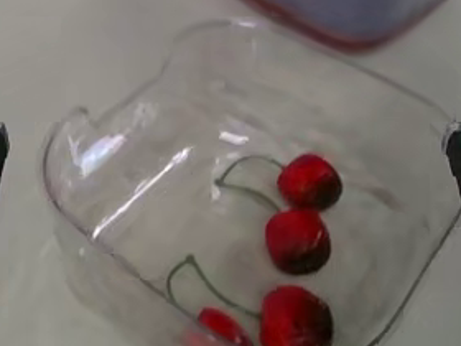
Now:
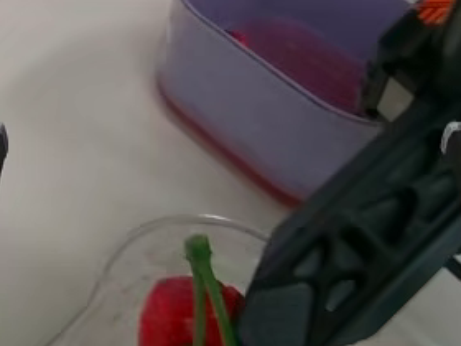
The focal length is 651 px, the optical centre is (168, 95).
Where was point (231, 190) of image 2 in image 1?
[280, 38]
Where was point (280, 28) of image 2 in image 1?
out of view
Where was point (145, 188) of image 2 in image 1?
[212, 40]
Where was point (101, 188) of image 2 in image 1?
[178, 41]
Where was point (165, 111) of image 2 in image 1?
out of view
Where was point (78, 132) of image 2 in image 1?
[159, 7]
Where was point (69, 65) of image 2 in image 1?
out of view
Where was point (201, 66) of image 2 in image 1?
out of view
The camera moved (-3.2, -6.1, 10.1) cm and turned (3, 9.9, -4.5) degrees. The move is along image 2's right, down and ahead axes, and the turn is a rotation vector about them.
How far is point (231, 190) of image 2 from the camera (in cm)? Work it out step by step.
In image 1: (280, 38)
Lens distortion: small
Corrected for the turn = (280, 38) rotated by (-3, -9.9, 4.5) degrees = (169, 77)
Shift in y = 77 − 190 = -113 px
Pixels from centre = 77 − 95 = -18 px
Depth = (focal length × move down − pixels from centre × move ahead) / shift = (651 × (-6.1) − (-18) × 10.1) / (-113) = (-3971.1 − (-181.8)) / (-113) = -3789.3 / (-113) = 33.5 cm
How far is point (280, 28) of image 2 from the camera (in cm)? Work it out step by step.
In image 1: out of view, so can't triangulate
Depth by eye ≈ 43.6 cm
